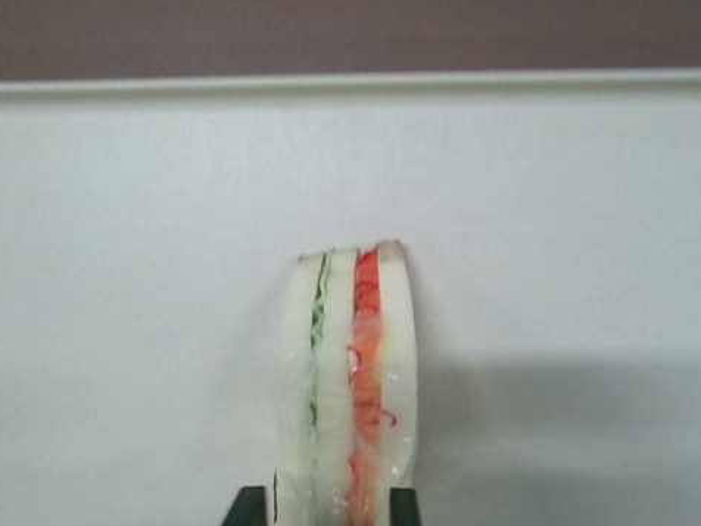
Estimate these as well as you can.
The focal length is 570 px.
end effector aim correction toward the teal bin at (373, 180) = Teal bin not found.
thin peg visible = No.
end effector lateral offset to the cream tray at (606, 236) = Right by 0.112 m.
